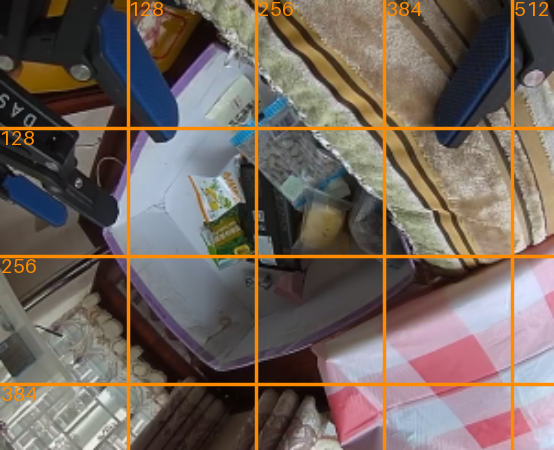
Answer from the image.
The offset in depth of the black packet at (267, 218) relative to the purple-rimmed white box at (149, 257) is -6.8 cm.
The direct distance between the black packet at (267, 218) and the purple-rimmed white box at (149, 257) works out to 19.0 cm.
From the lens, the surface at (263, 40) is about 11.6 cm away.
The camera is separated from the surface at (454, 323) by 17.8 cm.
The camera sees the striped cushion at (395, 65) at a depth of 9.4 cm.
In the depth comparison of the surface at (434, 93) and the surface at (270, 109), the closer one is the surface at (434, 93).
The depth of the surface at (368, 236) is 26.3 cm.
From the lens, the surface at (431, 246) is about 16.6 cm away.
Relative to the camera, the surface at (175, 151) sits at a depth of 37.4 cm.
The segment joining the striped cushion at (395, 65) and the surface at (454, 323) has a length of 16.7 cm.
